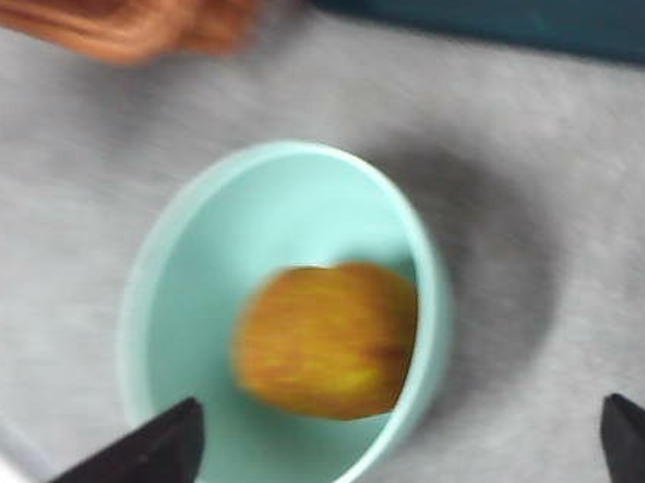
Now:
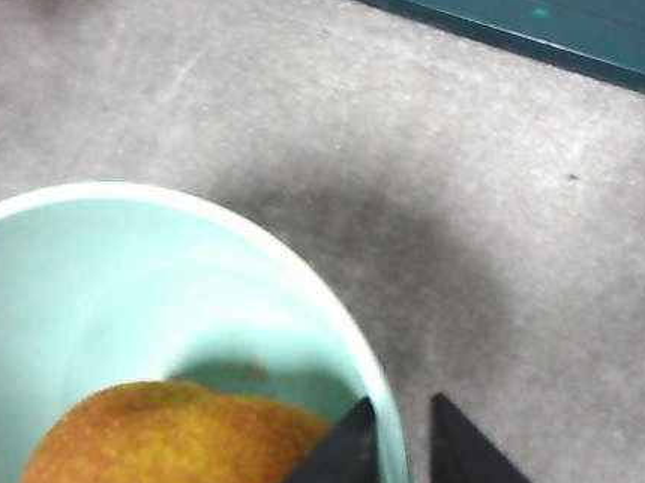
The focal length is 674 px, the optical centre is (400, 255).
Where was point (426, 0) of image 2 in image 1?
[475, 35]
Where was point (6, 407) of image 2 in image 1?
[231, 289]
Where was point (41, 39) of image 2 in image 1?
[247, 88]
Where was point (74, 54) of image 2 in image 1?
[266, 95]
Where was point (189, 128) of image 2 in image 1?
[333, 131]
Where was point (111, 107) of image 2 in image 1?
[288, 124]
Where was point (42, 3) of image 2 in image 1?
[247, 66]
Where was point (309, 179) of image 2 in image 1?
[405, 154]
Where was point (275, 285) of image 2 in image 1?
[379, 211]
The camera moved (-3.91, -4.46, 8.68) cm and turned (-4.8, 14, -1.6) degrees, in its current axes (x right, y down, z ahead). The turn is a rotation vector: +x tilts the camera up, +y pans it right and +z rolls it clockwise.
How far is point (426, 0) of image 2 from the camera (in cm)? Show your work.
Same point in image 1: (475, 35)
Lens distortion: small
Corrected for the turn = (475, 35) rotated by (4.8, -14, 1.6) degrees = (316, -30)
Parallax in x = 316 - 426 = -110 px
Pixels from centre = 316 - 400 = -84 px
Depth = (focal length * move right - pixels from centre * move ahead) / parallax = (674 * (-3.91) - (-84) * 8.68) / (-110) = (-2635.34 - (-729.12)) / (-110) = -1906.22 / (-110) = 17.3 cm
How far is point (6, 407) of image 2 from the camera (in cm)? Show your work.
Same point in image 1: (231, 289)
Lens distortion: small
Corrected for the turn = (231, 289) rotated by (4.8, -14, 1.6) degrees = (40, 225)
Parallax in y = 225 - 407 = -182 px
Pixels from centre = 225 - 255 = -30 px
Depth = (focal length * move down - pixels from centre * move ahead) / parallax = (674 * (-4.46) - (-30) * 8.68) / (-182) = (-3006.04 - (-260.4)) / (-182) = -2745.64 / (-182) = 15.1 cm
